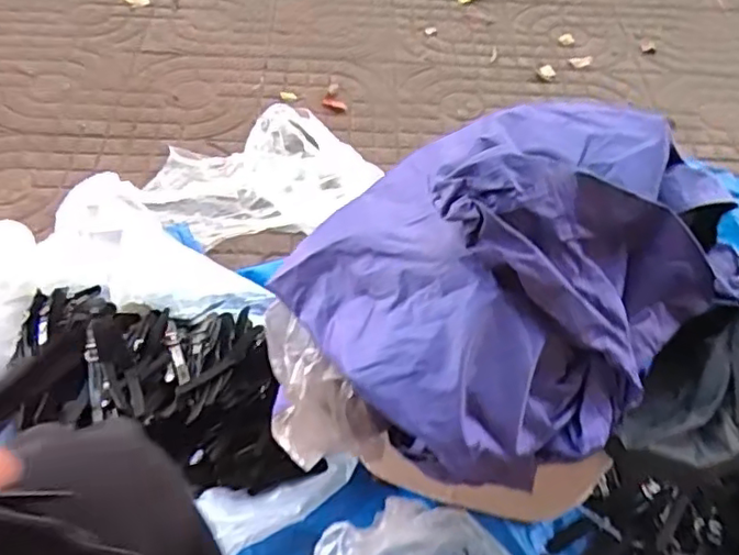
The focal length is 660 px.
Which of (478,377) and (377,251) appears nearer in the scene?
(478,377)

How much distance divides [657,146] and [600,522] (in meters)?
0.445

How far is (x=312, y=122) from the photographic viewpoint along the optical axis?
1150 millimetres

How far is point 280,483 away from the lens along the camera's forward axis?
744 mm

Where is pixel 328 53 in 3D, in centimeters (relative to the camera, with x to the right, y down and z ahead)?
(-8.1, -44.8, 132.5)

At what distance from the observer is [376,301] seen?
1.654ft

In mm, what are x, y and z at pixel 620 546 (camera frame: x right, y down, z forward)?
(284, 303, 743)

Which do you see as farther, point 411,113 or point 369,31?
point 369,31

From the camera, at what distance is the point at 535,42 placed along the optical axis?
1415 mm

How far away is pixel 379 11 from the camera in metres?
1.445

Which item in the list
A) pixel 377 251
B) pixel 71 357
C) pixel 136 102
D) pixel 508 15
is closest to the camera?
pixel 377 251

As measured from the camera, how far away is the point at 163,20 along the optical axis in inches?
53.06

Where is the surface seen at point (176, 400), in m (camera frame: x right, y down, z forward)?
(-0.203, 0.129, 0.701)

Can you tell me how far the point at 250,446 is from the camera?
2.411 feet

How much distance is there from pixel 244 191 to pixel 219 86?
30.5cm

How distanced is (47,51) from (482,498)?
1.136 meters

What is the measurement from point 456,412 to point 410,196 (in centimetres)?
19.2

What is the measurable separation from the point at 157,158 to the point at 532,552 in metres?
0.823

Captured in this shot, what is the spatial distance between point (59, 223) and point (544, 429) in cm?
68.7

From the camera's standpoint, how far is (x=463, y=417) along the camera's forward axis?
45.4 centimetres

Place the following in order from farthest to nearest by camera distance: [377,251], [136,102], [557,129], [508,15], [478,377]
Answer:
1. [508,15]
2. [136,102]
3. [557,129]
4. [377,251]
5. [478,377]

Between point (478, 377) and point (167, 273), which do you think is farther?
point (167, 273)

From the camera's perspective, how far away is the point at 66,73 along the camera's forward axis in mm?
1238
